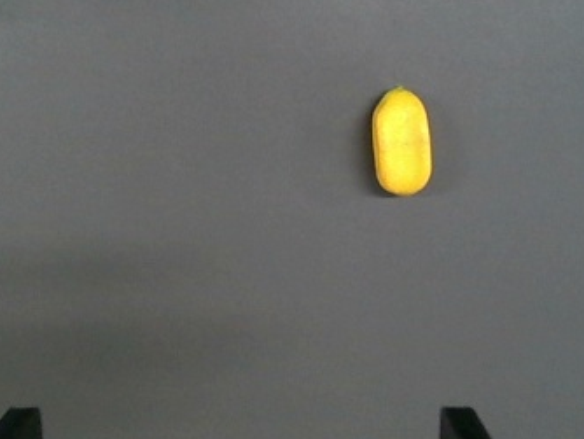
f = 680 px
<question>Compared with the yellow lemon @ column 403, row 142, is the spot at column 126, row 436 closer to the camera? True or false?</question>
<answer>false</answer>
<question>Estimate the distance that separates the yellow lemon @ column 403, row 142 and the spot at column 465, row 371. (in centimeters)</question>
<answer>approximately 23.4 cm</answer>
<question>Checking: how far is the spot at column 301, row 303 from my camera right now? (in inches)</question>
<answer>approximately 23.7 in</answer>
